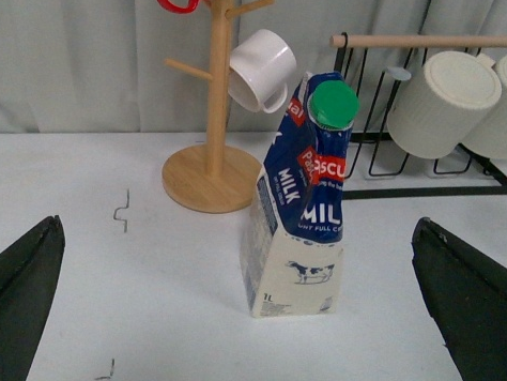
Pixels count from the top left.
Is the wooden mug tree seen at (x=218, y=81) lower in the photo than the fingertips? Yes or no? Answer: No.
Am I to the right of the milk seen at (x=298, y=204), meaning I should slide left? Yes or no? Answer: No.
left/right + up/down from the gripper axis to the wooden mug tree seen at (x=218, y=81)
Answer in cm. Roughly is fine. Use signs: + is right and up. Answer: 2, -11
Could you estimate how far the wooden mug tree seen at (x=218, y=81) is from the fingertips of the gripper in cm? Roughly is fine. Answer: 35
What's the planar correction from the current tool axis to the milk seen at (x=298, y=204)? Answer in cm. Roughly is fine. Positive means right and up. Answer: 7, -13
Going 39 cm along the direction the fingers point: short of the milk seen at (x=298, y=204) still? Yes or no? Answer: No.
